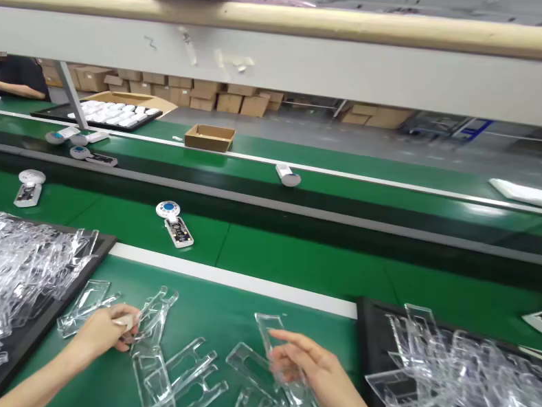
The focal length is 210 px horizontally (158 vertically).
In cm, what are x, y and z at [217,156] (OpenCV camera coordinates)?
(-25.3, -29.8, 100.2)

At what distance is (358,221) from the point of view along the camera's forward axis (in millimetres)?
749

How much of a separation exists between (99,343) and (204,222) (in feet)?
1.304

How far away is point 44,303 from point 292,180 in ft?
2.627

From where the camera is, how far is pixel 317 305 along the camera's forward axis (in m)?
0.494

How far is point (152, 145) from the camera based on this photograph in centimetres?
90.7

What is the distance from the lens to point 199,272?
44.5 cm

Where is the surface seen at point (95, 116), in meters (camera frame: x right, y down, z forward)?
(-0.891, -0.611, 0.896)

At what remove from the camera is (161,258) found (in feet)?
1.443

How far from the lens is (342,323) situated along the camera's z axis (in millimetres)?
495

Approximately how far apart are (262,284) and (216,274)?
10.3 centimetres

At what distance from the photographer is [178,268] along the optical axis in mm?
436

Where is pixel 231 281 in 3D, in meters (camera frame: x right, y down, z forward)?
(-0.084, 0.223, 0.462)

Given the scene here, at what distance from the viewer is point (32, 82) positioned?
854mm

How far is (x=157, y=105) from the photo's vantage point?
1.336 metres

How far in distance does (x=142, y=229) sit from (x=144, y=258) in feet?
0.401
